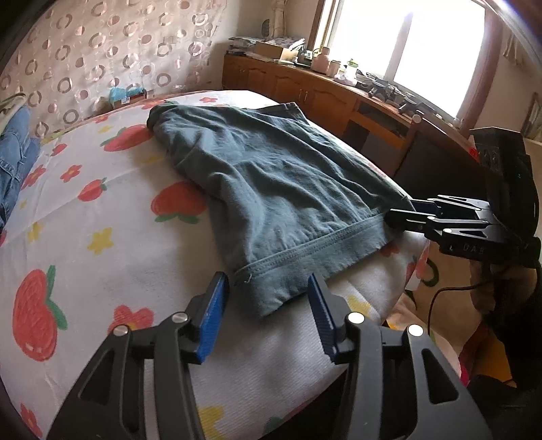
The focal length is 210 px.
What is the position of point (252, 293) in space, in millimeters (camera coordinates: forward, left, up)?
(110, 9, -38)

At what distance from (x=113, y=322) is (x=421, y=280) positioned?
0.61 meters

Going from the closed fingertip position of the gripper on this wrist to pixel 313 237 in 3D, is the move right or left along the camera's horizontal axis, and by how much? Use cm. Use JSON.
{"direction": "right", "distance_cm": 3.1}

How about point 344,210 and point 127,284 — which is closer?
point 127,284

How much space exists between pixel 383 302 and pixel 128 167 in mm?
275

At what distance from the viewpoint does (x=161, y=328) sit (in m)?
0.07

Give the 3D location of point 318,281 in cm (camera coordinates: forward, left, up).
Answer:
(10.3, -2.6, -2.9)

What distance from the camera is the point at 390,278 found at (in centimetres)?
15.2

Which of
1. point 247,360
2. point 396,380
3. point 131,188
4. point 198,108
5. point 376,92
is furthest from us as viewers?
point 376,92

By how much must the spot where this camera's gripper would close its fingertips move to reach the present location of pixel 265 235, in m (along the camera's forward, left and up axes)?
(0.005, 0.003, 0.028)

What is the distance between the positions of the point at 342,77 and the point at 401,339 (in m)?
1.52

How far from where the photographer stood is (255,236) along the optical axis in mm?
131

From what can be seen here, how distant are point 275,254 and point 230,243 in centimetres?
3.0

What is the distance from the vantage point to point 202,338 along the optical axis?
68 millimetres

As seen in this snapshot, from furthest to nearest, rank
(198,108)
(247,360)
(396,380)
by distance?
1. (198,108)
2. (247,360)
3. (396,380)

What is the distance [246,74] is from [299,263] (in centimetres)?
199.4

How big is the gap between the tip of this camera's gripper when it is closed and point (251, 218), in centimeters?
4.1

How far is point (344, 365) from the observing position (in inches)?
4.06

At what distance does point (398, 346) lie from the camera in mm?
59

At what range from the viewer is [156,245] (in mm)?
133

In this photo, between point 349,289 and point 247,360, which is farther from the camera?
point 349,289

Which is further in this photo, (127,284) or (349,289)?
(349,289)

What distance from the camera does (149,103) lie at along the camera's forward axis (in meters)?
0.30

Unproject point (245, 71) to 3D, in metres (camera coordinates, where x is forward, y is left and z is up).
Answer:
(1.520, 0.224, 1.408)

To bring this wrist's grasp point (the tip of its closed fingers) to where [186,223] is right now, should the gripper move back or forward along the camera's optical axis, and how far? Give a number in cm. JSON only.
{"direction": "forward", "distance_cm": 2.1}

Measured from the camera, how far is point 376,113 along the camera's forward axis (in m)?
1.04

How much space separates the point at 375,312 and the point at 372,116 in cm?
126.0
